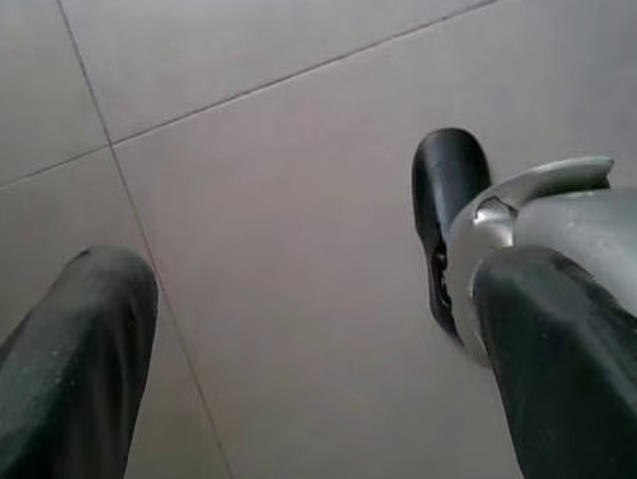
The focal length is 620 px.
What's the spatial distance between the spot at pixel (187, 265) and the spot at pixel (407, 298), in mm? 229 mm
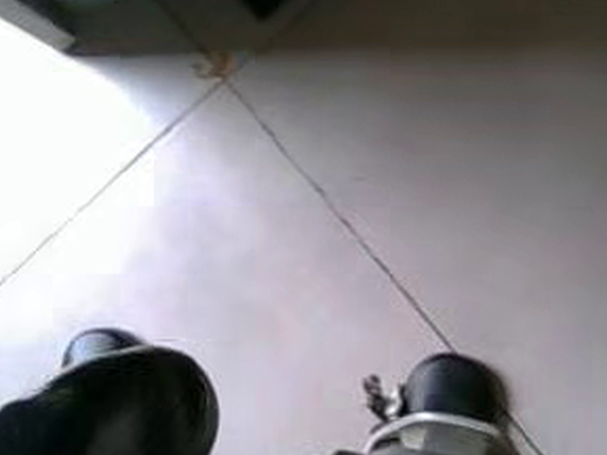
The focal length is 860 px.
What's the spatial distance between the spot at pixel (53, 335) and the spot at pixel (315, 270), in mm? 214 mm
